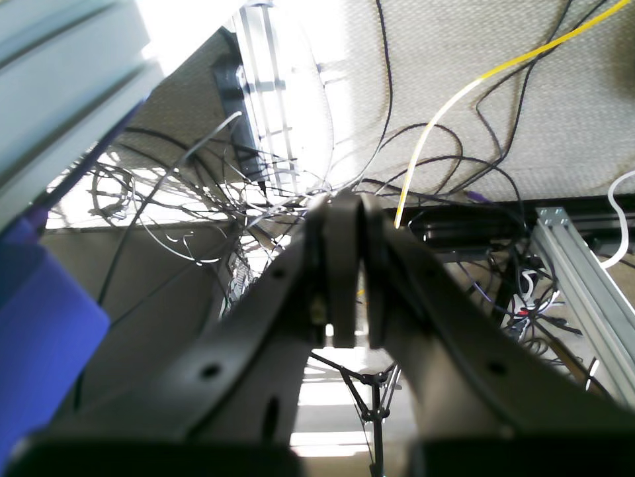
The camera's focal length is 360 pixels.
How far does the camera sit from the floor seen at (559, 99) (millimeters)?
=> roughly 571 mm
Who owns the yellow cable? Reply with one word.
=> Unknown
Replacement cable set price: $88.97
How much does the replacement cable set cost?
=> The replacement cable set costs $88.97.
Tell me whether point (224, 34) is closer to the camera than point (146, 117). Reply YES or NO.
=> YES
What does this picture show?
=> It shows a blurry dark gripper in front of a messy tangle of thin black cables, with a yellow cable, a metal rail and a blue object around it.
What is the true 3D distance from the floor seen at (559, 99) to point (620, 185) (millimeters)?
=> roughly 261 mm
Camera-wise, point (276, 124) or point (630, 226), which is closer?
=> point (276, 124)
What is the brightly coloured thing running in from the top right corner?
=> A yellow cable
